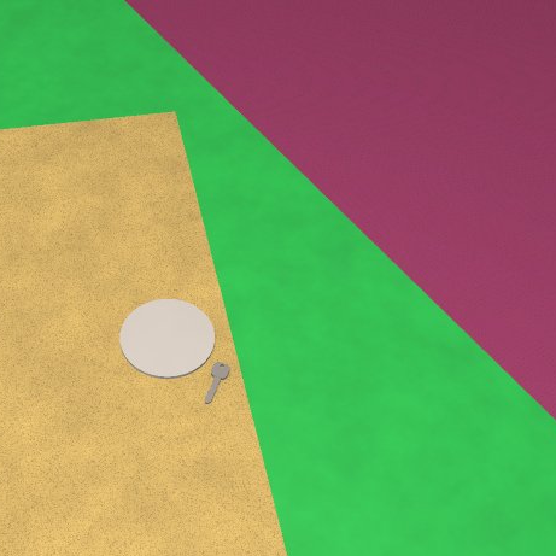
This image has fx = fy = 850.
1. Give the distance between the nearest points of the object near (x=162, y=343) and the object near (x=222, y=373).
approximately 0.9 cm
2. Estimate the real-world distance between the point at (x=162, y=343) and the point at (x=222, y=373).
approximately 7.4 cm
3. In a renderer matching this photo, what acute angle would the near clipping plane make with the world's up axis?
approximately 50 degrees
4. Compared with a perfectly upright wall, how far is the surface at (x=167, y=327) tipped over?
approximately 90 degrees
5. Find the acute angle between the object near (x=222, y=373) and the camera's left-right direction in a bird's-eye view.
approximately 73 degrees
